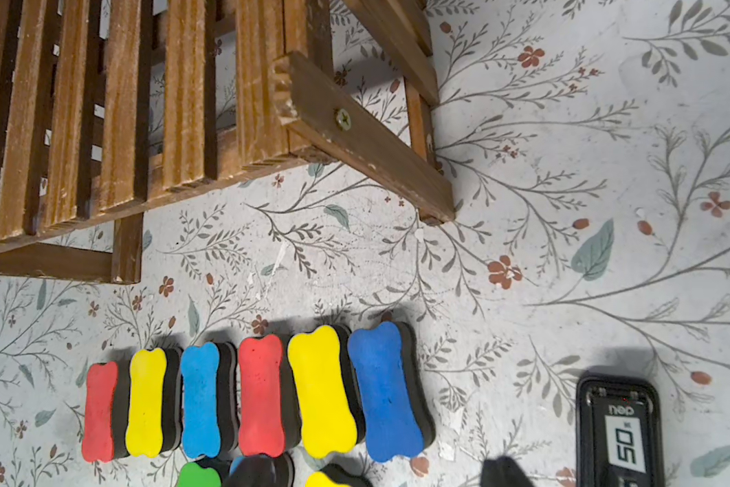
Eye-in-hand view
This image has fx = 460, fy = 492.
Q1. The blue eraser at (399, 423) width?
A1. 0.036 meters

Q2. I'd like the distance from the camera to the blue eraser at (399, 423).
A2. 0.265 meters

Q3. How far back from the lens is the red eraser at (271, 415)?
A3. 0.303 meters

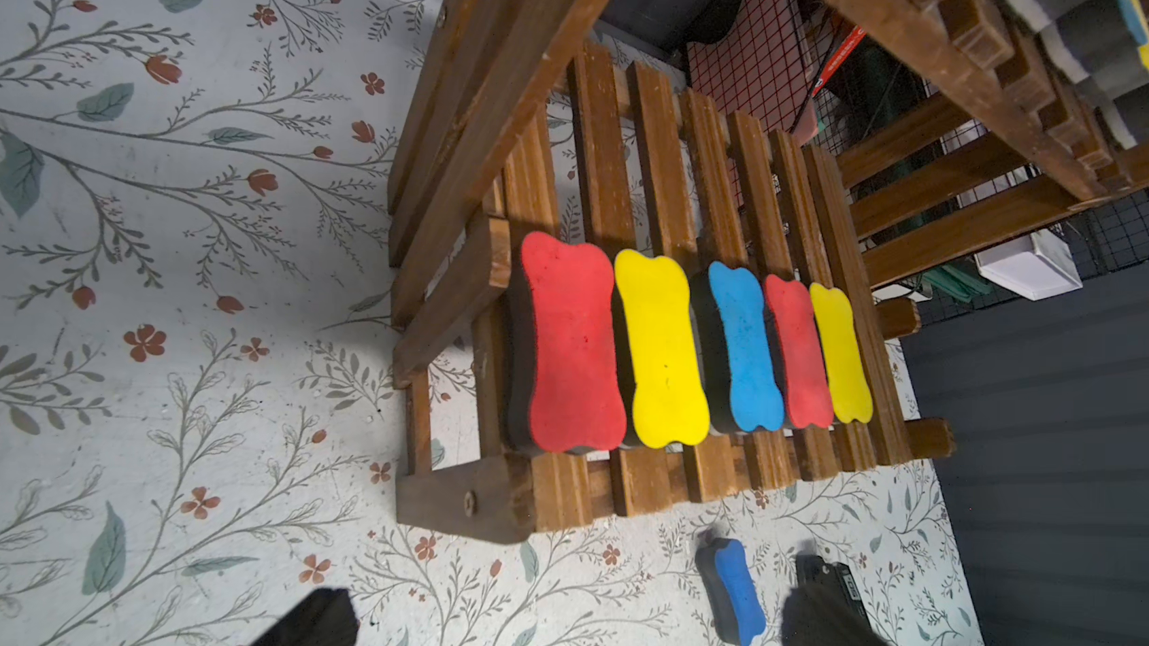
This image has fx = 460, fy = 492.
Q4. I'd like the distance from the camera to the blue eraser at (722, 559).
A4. 0.350 meters

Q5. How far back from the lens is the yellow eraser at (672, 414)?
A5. 0.166 meters

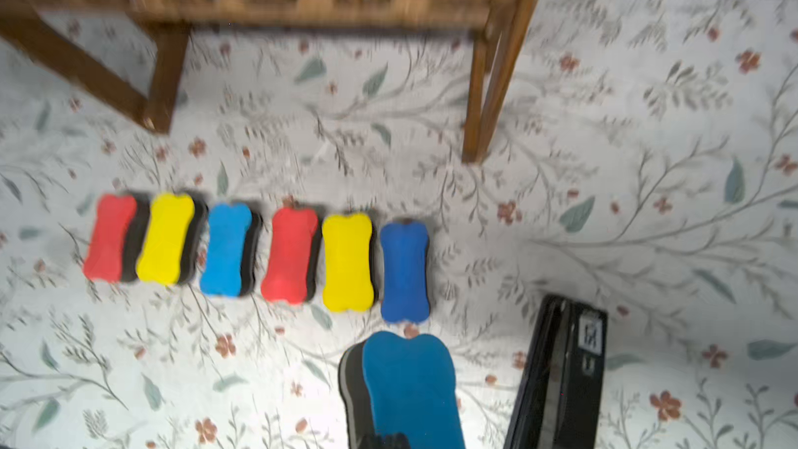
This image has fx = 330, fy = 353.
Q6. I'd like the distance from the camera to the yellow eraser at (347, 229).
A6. 0.258 meters

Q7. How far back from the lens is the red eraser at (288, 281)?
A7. 0.257 meters

